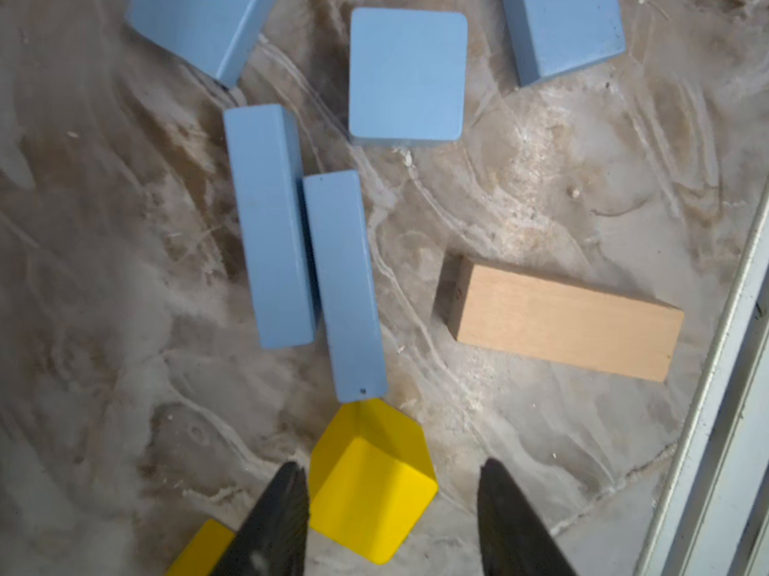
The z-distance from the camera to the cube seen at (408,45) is 4.2 in.
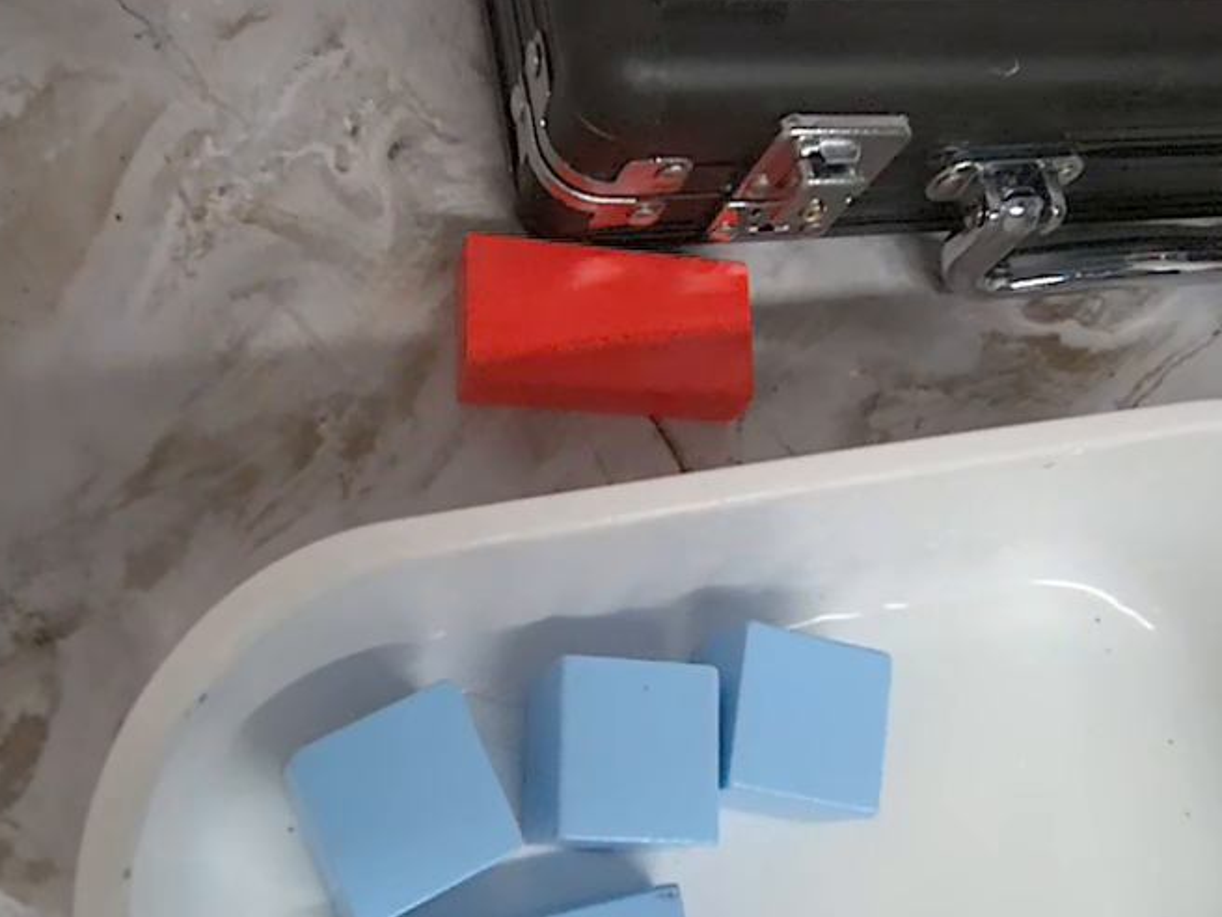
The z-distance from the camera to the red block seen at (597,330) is 9.8 in.
